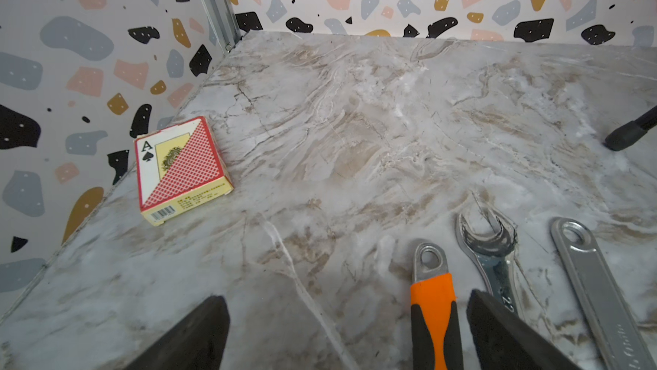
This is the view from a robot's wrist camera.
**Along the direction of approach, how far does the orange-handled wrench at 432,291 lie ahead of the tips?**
4.5 centimetres

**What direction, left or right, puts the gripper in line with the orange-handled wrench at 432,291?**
Right

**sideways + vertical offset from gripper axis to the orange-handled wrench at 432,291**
Right by 5.3 centimetres; down by 5.2 centimetres

